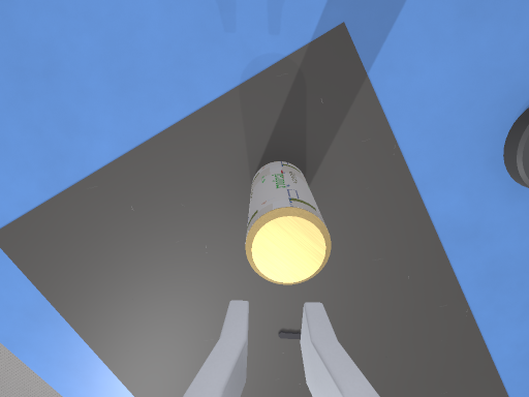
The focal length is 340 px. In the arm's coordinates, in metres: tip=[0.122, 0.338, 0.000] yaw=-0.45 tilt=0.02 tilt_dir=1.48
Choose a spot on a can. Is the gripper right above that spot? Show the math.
Can: at (285, 226)
Going straight down, the gripper lands at: (271, 251)
Offset right in the image ≈ 0.007 m
Offset up in the image ≈ 0.016 m
Image right, in the arm's axes = (cos(yaw), sin(yaw)) = (cos(-0.45), sin(-0.45)) = (0.900, -0.435)
Image up, in the arm's axes = (-sin(yaw), cos(yaw)) = (0.435, 0.900)
Move = offset right · image right + offset up · image up = 0.007 · (0.900, -0.435) + 0.016 · (0.435, 0.900) = (0.013, 0.011) m
Goal = tip + move = (0.122, 0.338) + (0.013, 0.011) = (0.135, 0.349) m
Length of the move = √(0.013² + 0.011²) = 0.017 m
Lined up (within 0.02 m)? 0.017 < 0.02, so yes
